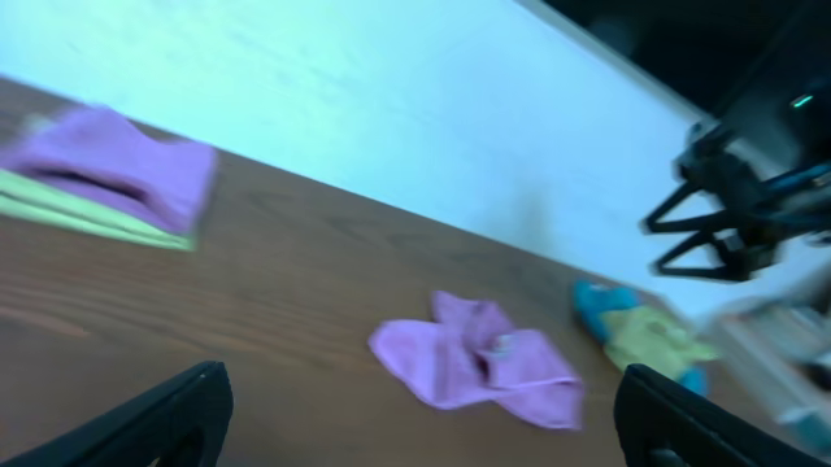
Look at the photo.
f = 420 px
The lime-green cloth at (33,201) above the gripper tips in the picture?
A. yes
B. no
A.
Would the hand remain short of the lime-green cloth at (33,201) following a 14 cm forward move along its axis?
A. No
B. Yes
B.
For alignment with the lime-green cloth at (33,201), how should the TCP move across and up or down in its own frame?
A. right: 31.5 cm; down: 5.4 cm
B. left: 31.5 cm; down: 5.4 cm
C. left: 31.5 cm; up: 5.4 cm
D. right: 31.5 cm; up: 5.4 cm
B.
